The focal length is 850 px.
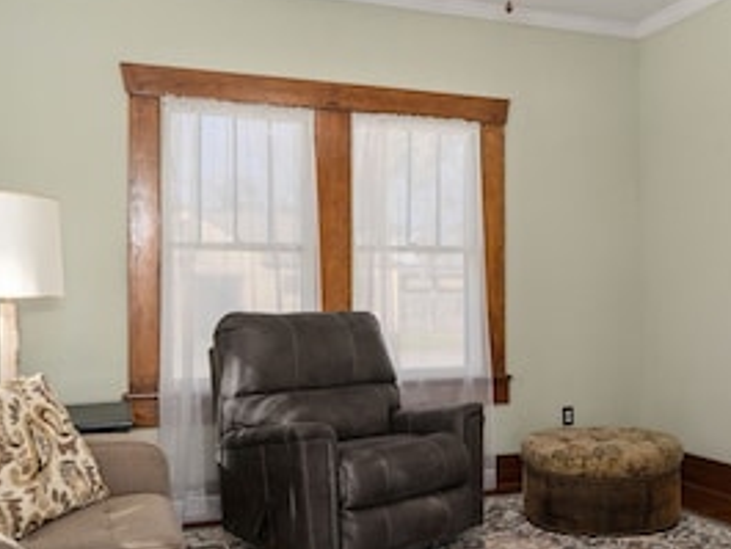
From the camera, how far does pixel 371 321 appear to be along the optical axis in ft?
14.0

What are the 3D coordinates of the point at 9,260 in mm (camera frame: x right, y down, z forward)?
(-1312, -50, 3435)

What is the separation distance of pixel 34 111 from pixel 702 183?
11.6 feet

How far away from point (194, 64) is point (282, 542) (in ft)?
8.05

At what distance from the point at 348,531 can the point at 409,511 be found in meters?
0.28

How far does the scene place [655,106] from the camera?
5.14 metres

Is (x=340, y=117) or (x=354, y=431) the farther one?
(x=340, y=117)

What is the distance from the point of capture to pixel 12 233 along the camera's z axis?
3.45 m

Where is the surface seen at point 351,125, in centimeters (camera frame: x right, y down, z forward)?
(-5, -81, 473)

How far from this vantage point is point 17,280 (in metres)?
3.44

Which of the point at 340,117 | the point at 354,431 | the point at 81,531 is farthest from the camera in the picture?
the point at 340,117

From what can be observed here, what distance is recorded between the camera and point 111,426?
3546mm

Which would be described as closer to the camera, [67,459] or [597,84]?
[67,459]

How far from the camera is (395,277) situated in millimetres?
4780

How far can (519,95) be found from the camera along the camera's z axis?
5053 millimetres

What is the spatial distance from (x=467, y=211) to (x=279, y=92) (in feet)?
4.03

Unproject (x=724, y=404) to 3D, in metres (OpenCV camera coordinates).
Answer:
(2.01, 0.73, 4.54)

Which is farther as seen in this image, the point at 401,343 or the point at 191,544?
the point at 401,343

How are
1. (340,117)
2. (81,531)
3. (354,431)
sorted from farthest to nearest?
1. (340,117)
2. (354,431)
3. (81,531)

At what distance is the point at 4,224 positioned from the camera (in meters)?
3.44

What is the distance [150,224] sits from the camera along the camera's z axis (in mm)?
4432

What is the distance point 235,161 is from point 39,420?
2056 millimetres

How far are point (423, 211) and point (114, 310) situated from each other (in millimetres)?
1695
